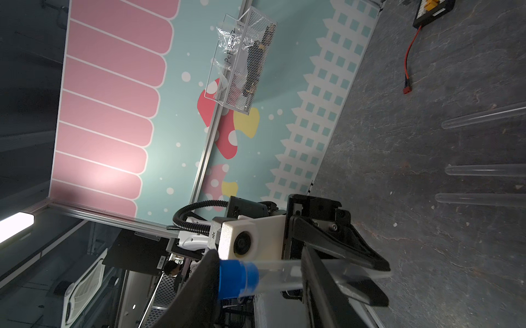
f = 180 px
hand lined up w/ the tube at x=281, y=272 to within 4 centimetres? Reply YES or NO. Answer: YES
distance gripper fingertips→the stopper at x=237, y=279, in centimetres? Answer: 1.3 centimetres
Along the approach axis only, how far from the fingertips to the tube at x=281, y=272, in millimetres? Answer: 5 millimetres
